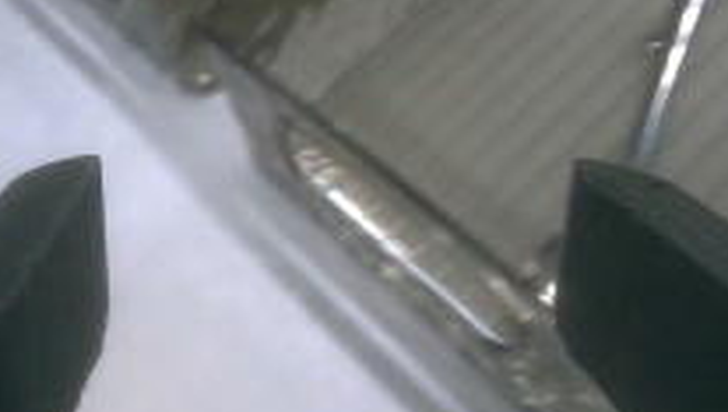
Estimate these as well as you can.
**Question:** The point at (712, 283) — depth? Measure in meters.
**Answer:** Roughly 0.078m from the viewpoint.

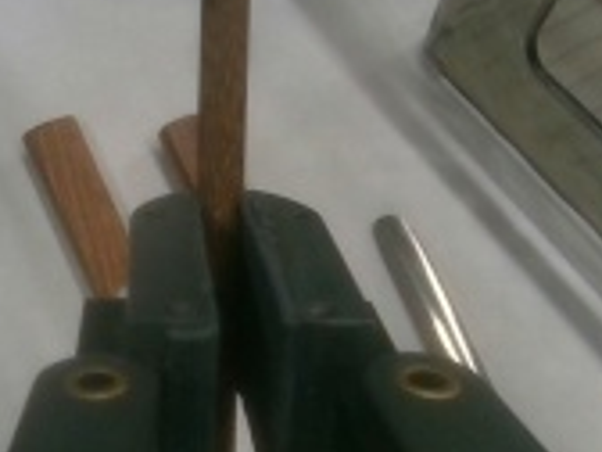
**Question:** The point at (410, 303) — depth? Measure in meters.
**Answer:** Roughly 0.216m from the viewpoint.

